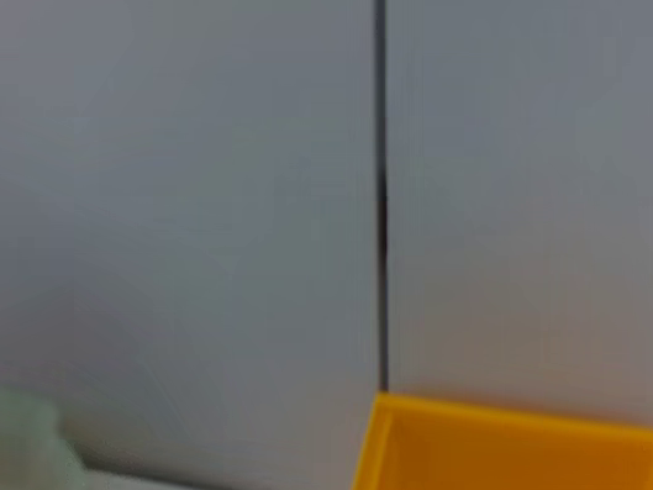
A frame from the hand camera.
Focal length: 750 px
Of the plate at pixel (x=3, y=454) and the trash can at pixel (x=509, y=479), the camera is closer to the trash can.
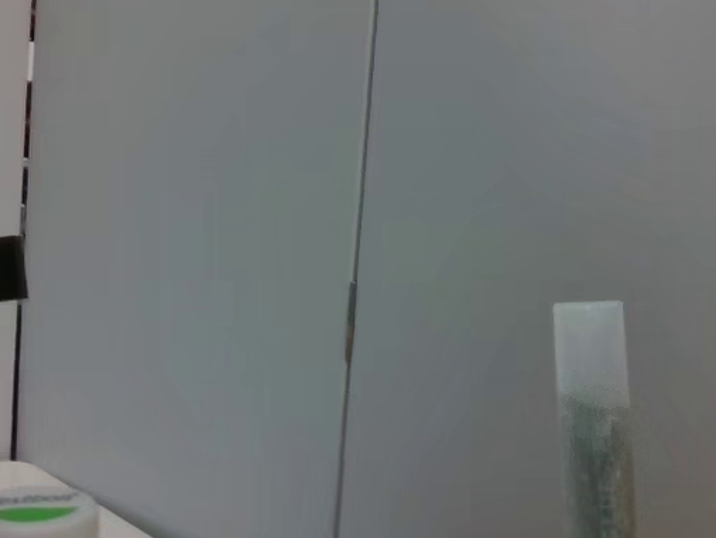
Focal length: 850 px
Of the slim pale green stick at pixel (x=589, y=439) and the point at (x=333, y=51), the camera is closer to the slim pale green stick at pixel (x=589, y=439).
